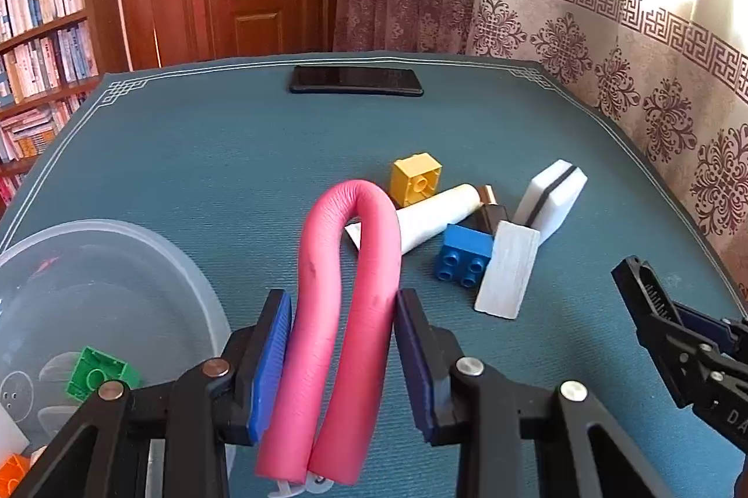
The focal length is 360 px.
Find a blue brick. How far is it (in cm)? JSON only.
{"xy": [462, 260], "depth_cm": 20.5}
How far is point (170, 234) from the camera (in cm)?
24.2
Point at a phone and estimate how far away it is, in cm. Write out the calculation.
Location: (310, 79)
Opposite edges: (291, 78), (419, 82)
Size in pixels = sqrt((419 - 291)^2 + (82 - 78)^2) = 128 px
Physical size: about 16.3 cm
Distance from the camera = focal length * physical size / size in pixels = 360 * 16.3 / 128 = 45.8 cm
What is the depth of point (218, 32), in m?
1.12
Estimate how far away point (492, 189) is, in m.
0.29
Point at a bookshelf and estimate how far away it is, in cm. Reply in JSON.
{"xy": [80, 42], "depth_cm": 86.8}
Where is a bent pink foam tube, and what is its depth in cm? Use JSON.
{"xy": [288, 455], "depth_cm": 8.1}
